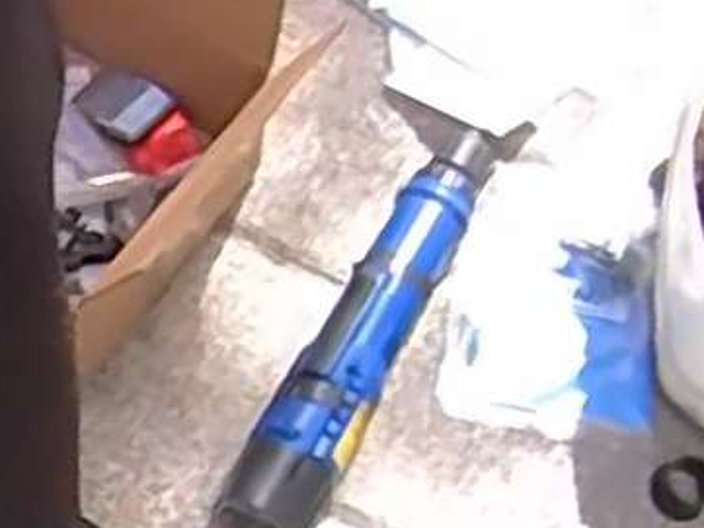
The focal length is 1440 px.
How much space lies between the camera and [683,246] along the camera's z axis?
2.379ft

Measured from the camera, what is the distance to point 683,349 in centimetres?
71.7

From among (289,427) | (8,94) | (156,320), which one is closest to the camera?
(8,94)

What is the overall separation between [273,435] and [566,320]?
0.598 feet

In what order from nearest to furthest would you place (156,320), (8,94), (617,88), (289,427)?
(8,94)
(289,427)
(156,320)
(617,88)

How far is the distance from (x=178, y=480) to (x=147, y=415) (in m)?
0.039

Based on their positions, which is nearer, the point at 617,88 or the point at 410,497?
the point at 410,497

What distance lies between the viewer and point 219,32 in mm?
728

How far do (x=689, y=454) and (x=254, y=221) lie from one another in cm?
27.1

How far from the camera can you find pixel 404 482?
2.443 ft

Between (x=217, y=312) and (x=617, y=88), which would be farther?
(x=617, y=88)

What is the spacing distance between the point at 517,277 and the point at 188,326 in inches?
7.18

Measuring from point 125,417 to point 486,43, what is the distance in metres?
0.313

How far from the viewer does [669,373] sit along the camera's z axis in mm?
733

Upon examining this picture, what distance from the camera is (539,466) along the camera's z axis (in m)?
0.752

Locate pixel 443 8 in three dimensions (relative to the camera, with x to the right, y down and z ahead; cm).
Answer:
(5.6, -15.5, 88.0)

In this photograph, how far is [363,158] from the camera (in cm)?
83.0

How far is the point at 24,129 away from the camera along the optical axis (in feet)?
1.060

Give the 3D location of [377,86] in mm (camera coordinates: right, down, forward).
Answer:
(15, -105, 860)

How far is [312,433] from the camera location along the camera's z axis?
0.698 m

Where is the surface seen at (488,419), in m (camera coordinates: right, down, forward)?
(0.073, 0.083, 0.764)

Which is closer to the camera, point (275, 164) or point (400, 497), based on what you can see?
point (400, 497)

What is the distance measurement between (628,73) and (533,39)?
61 mm
